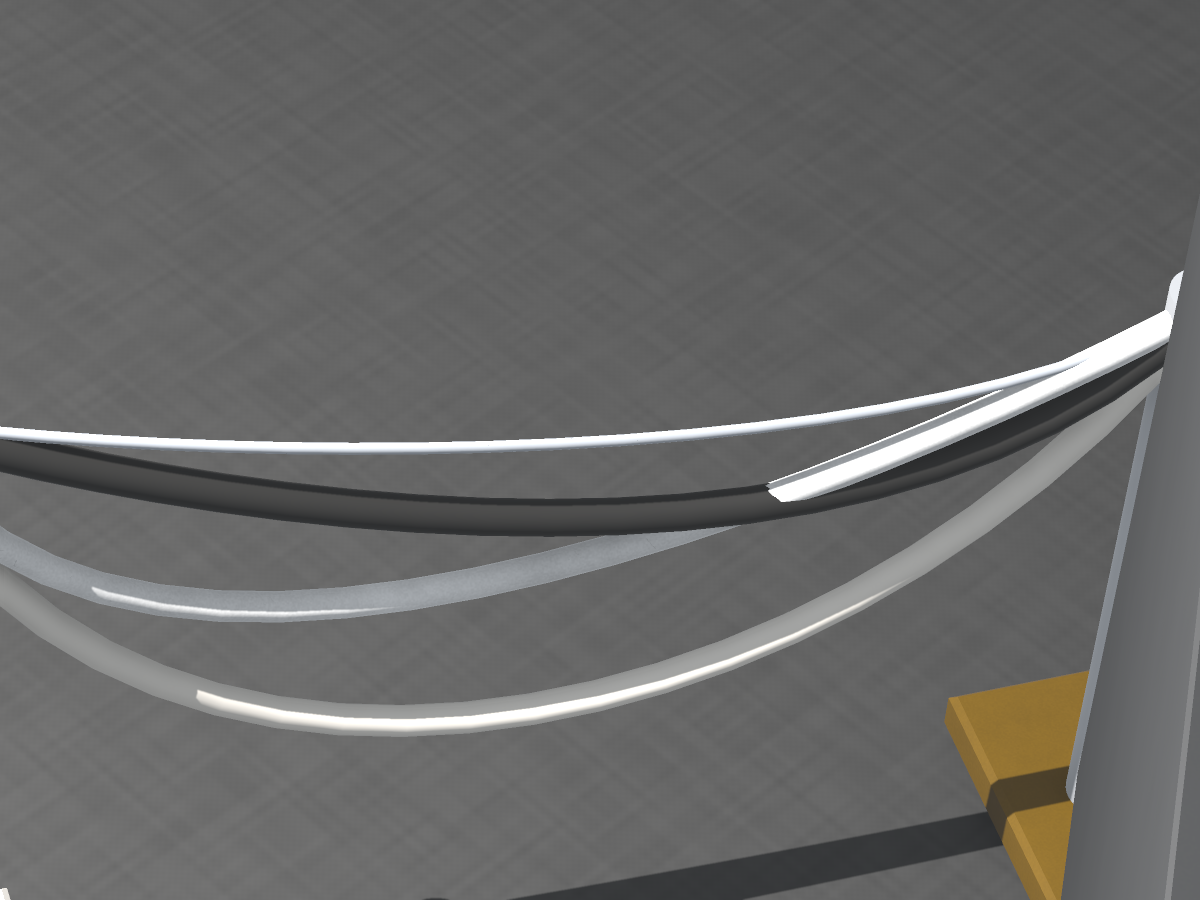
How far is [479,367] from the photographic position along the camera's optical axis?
5.218ft

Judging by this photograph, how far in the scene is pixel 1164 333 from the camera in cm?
131.7

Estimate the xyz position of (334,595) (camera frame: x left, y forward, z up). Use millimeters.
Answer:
(70, 1291, -38)

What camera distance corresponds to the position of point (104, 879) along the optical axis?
1.429m

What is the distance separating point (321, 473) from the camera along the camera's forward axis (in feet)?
5.091

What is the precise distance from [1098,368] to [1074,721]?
19.2 cm

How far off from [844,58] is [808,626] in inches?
15.80

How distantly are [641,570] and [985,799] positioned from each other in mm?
138

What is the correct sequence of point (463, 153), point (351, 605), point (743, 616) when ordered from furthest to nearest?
point (463, 153) → point (743, 616) → point (351, 605)

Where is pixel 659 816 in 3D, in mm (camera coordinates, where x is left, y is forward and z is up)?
(-18, 1461, -109)

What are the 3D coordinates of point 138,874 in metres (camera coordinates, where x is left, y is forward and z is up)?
(0.135, 1.431, -0.124)

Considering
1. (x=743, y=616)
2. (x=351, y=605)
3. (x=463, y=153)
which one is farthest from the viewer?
(x=463, y=153)

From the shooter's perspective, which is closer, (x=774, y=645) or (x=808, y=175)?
(x=774, y=645)

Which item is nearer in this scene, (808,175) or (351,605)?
(351,605)

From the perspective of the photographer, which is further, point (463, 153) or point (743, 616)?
point (463, 153)

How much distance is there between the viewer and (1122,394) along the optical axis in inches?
52.27

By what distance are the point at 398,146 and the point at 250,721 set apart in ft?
1.291

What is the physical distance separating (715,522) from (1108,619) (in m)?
0.148

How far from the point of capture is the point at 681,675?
1.356 metres

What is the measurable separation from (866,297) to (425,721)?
1.130ft

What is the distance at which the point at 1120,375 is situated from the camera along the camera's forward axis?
52.11 inches

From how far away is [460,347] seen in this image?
5.238ft

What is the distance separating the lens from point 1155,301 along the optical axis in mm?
1635
